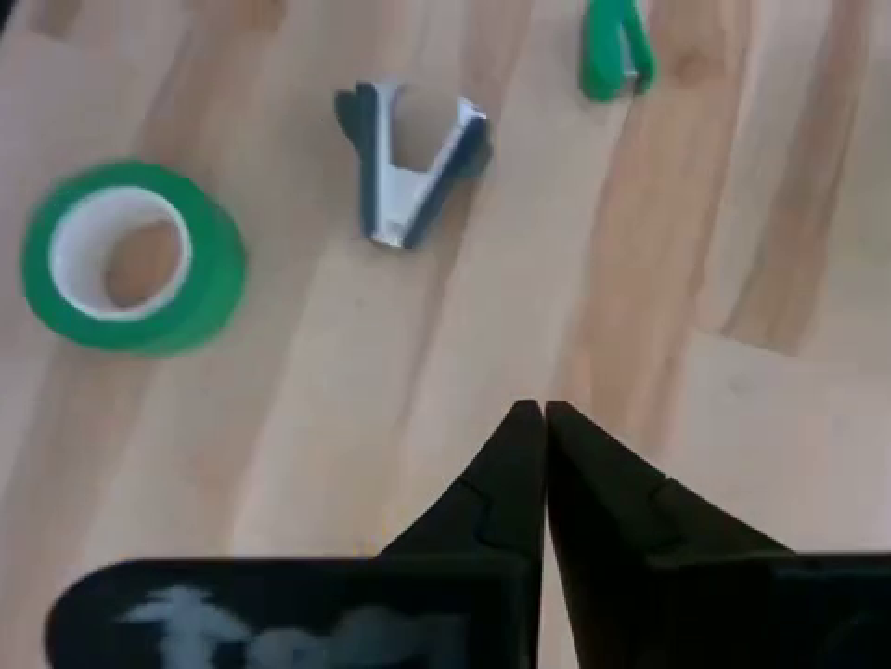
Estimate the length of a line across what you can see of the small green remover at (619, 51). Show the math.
True span ~ 2.5 cm
Endpoints: (581, 51), (652, 51)
Span in the image = 652 - 581 = 71 px
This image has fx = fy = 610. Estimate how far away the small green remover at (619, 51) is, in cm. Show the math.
Depth = focal length * true span / span in the image = 610 * 2.5 / 71 = 21.5 cm
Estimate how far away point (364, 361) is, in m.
0.208
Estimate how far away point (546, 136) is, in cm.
22.3
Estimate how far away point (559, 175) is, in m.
0.221
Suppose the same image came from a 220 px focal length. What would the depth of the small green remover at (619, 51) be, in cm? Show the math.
Depth = focal length * true span / span in the image = 220 * 2.5 / 71 = 7.7 cm
